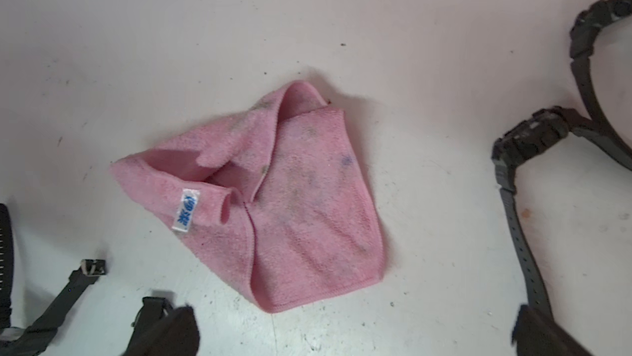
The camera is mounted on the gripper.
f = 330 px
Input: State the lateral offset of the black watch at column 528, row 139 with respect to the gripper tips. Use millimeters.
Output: right: 107 mm
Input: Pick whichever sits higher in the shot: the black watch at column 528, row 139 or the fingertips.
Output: the black watch at column 528, row 139
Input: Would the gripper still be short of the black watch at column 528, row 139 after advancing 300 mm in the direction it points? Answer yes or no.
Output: no
